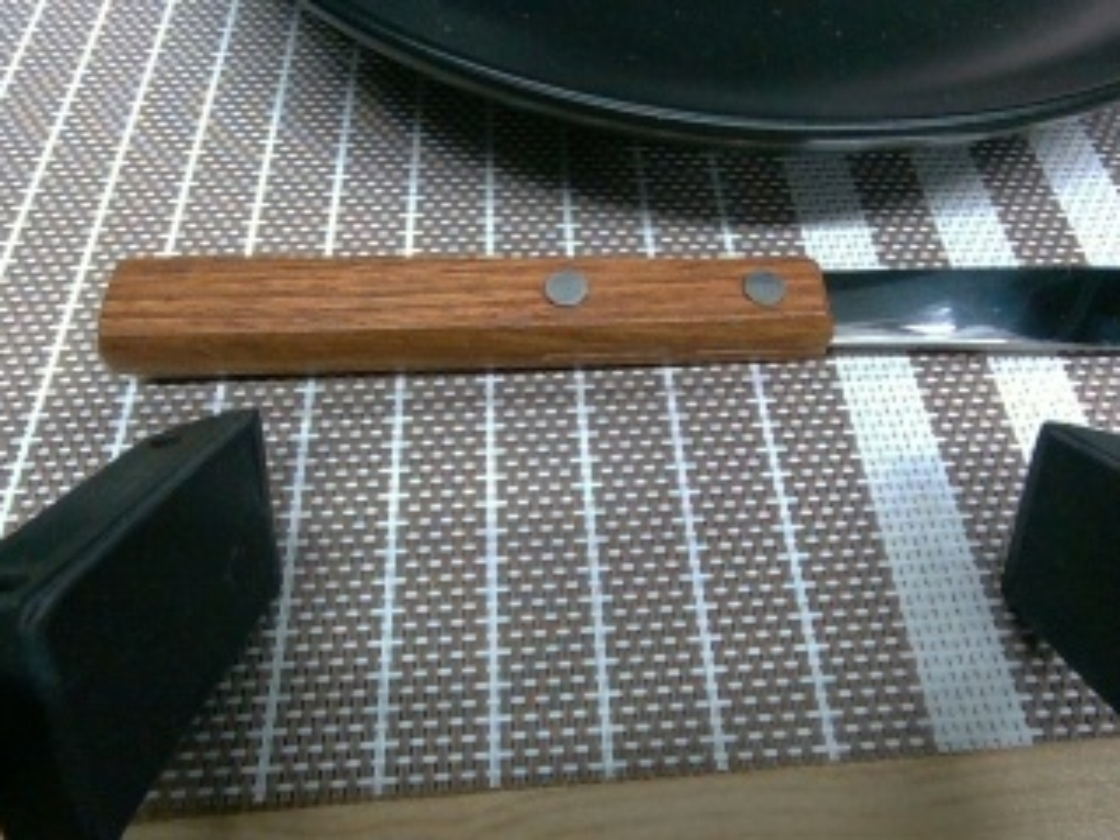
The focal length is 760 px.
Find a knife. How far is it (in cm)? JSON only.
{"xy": [208, 316], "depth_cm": 9.9}
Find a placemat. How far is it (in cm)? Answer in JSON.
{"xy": [645, 568], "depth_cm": 9.6}
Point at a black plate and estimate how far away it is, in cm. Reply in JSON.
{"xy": [736, 71], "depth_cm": 12.3}
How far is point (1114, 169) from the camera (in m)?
0.131
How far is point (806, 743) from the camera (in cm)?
8.6
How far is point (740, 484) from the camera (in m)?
0.101
